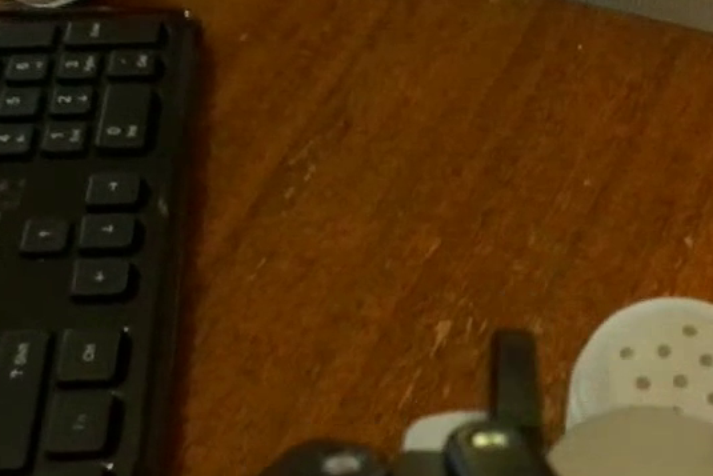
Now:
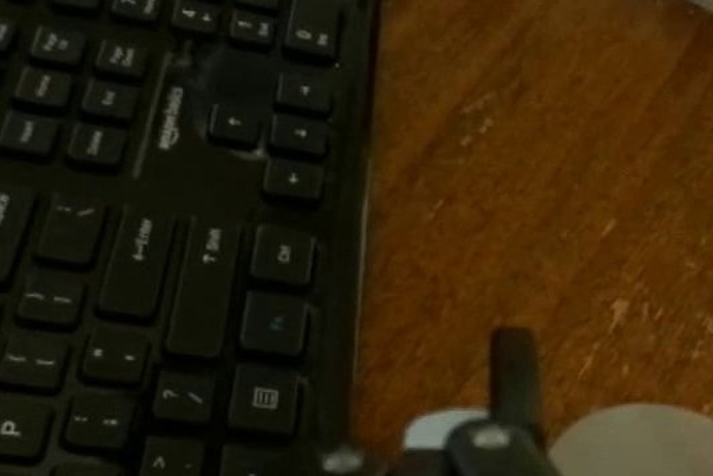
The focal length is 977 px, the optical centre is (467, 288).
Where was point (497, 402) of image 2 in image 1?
on the gripper
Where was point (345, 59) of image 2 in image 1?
[160, 143]
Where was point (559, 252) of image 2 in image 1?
[380, 285]
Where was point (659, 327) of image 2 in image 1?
[482, 340]
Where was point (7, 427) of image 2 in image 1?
out of view
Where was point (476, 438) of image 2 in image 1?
on the gripper
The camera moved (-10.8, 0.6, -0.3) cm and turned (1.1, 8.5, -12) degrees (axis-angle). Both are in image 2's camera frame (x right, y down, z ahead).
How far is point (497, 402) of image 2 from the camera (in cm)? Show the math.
In image 1: it moves with the camera, so can't triangulate
Depth: about 13.9 cm
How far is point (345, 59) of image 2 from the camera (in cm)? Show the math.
In image 1: (160, 143)
Lens distortion: small
With the camera's turn undone = (160, 143) rotated by (-1.1, -8.5, 12) degrees = (32, 75)
Disparity in x = 32 - 345 = -313 px
Pixels from centre = 32 - 467 = -435 px
Depth = (focal length * move right - pixels from centre * move ahead) / disparity = (977 * (-10.8) - (-435) * (-0.3)) / (-313) = (-10551.6 - 130.5) / (-313) = -10682.1 / (-313) = 34.1 cm
